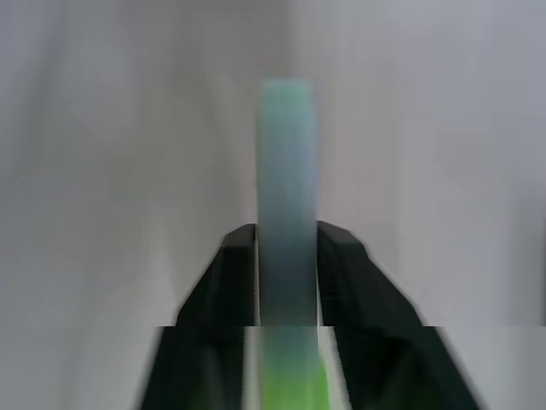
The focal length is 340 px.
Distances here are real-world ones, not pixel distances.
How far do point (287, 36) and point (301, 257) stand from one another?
0.332 feet

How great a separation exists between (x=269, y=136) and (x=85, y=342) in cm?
9.9

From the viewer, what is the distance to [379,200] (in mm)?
125

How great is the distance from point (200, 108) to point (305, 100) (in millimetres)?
66

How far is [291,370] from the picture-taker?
0.088m

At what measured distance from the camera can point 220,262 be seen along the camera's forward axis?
7.4 cm

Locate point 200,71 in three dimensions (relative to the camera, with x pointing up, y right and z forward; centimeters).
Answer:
(5.5, -2.8, 13.9)

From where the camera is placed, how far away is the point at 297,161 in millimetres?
81

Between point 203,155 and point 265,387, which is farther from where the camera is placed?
point 203,155

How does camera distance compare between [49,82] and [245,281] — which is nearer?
[245,281]

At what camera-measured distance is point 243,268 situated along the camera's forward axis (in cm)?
7.2

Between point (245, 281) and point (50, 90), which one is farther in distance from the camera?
point (50, 90)

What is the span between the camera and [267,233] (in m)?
0.084

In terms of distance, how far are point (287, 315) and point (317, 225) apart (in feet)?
0.079

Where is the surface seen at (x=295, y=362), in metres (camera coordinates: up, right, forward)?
(-0.042, 0.007, 0.088)

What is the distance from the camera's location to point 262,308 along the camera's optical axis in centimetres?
8.5

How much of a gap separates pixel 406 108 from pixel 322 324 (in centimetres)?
9.5

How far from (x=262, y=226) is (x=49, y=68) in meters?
0.126

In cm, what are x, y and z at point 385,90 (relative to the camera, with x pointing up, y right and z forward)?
(4.6, 4.8, 13.8)

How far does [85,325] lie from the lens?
120 mm

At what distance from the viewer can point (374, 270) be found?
0.232ft
